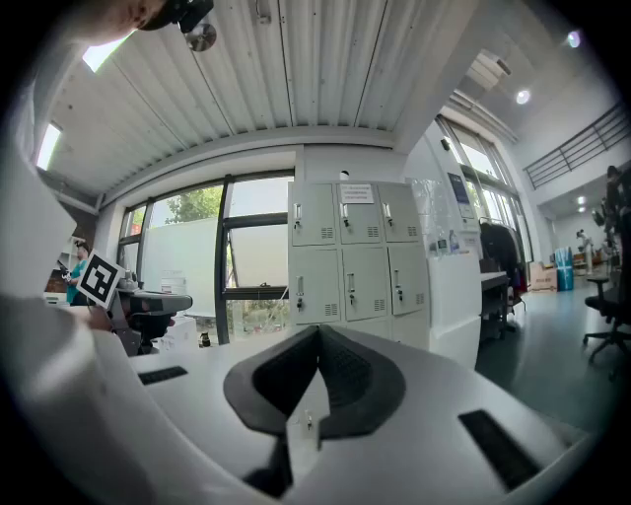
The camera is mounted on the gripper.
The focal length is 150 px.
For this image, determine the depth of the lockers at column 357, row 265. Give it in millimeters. Roughly 863 millimeters from the viewpoint.
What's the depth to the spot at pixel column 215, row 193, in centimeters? Roughly 174.0 centimeters.
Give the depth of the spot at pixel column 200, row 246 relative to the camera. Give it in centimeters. I'd estimate 162.3 centimeters.
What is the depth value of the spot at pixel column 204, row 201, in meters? Approximately 1.730 meters.
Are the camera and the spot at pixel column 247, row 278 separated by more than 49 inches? yes
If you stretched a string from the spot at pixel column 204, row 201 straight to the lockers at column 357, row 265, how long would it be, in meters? 2.179 meters or so.
